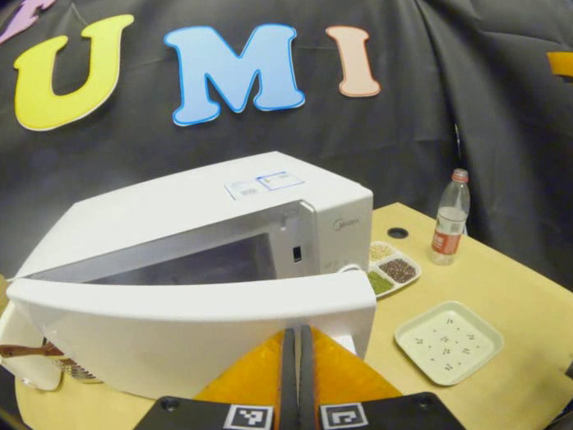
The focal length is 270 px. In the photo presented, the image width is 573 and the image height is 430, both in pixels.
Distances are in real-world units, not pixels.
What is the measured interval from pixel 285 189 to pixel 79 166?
51.7 centimetres

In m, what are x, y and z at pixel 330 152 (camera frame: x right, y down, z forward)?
(0.130, -0.210, 0.746)

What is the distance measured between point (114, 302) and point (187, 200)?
0.196m

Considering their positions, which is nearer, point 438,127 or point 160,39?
point 160,39

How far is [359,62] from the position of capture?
2.230ft

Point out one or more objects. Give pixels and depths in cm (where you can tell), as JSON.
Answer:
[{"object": "white microwave", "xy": [230, 201], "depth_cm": 28.0}, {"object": "wooden table", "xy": [525, 288]}, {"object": "square speckled plate", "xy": [448, 341], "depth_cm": 32.1}, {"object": "white toaster", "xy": [0, 330]}, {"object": "water bottle", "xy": [450, 218]}]

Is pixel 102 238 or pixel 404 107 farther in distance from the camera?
pixel 404 107

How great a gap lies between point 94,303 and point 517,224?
3.738 feet

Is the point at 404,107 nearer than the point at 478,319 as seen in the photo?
No

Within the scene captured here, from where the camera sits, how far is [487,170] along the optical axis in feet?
2.247

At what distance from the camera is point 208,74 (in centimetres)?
53.5

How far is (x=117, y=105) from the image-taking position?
46.8 cm

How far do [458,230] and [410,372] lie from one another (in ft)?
1.039

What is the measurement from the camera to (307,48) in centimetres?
60.9

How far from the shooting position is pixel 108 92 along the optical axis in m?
0.429

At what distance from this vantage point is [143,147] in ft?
1.759

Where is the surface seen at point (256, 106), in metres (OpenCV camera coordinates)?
(-0.080, -0.315, 0.617)

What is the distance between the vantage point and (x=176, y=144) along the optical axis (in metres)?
0.570
